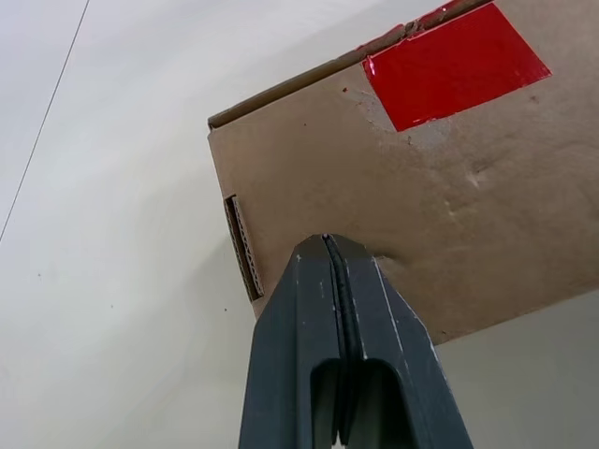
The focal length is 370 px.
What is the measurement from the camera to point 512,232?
0.091 metres

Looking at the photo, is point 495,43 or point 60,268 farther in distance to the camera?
point 60,268

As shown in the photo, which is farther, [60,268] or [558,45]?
[60,268]

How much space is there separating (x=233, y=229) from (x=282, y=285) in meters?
0.047

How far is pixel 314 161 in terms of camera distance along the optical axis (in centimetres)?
11.2

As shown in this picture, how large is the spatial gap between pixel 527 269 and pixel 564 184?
0.025 m

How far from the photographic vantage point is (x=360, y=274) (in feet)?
0.239

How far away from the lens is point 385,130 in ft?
0.361

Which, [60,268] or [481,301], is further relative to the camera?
[60,268]

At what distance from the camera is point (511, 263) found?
89 millimetres

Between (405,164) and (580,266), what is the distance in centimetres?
4.9

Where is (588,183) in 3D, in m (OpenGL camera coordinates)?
(0.073, 0.010, -0.091)

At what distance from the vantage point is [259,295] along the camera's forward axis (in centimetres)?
10.6

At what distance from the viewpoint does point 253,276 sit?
4.27 inches

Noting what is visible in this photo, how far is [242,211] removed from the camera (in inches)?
4.54

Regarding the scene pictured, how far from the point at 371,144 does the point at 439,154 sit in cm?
2.0

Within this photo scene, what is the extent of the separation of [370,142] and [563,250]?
0.057m

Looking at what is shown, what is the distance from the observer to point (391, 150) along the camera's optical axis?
0.353ft

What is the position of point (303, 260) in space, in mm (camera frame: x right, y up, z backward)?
(1, -7, -77)

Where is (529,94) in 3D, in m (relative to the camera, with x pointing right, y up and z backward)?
(0.066, 0.037, -0.103)

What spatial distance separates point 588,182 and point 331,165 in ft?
0.218
